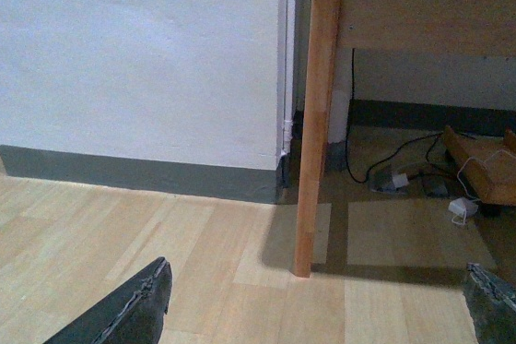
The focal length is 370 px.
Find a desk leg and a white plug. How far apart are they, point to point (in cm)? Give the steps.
Desk leg: pixel (311, 155), depth ≈ 67.5 cm
White plug: pixel (463, 207), depth ≈ 103.1 cm
Gap in the image plane ≈ 46.8 cm
Depth gap = 103.1 − 67.5 = 35.6 cm
Straight-line distance = √(gap in the image plane² + depth gap²) = √(46.8² + 35.6²) = 58.8 cm
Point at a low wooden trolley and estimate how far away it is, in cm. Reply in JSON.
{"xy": [514, 178], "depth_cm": 102.9}
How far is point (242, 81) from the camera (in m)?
0.896
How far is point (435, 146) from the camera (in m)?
1.456
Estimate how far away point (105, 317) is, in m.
0.075
